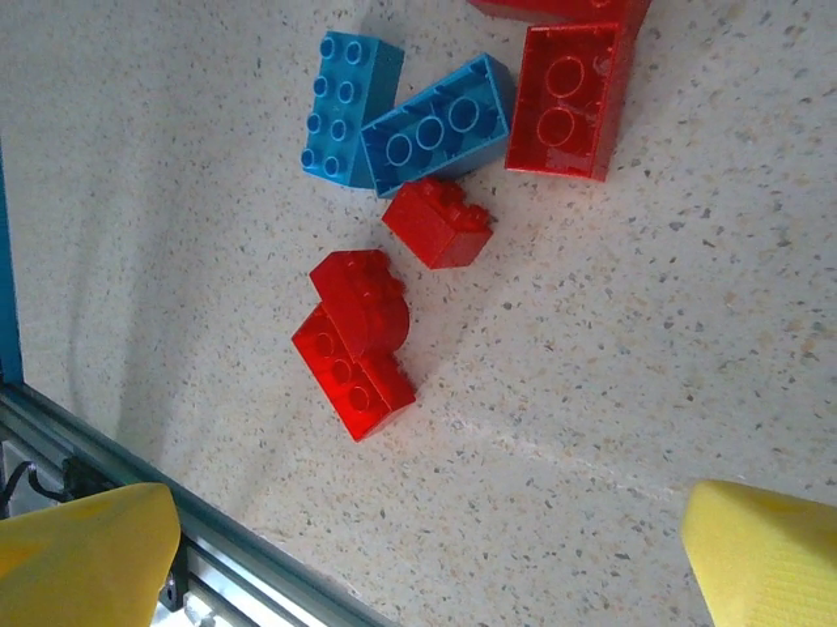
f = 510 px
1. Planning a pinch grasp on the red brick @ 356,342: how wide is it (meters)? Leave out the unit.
0.036
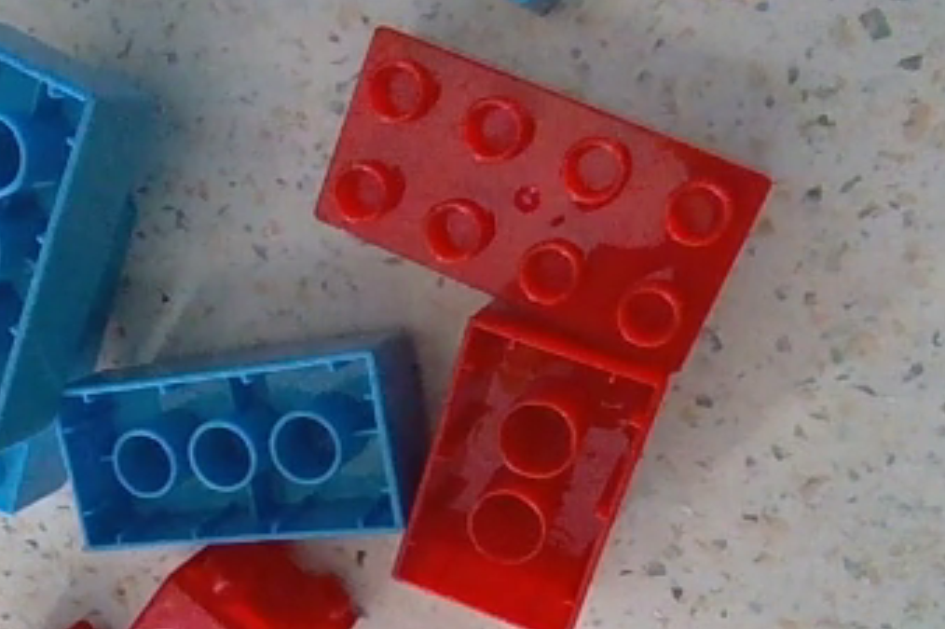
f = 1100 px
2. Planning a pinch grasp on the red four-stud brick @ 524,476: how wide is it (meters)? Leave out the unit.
0.031
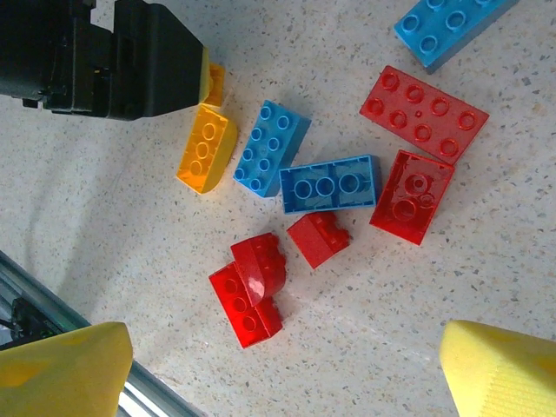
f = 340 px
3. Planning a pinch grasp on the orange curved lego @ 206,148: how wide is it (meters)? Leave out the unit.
0.037
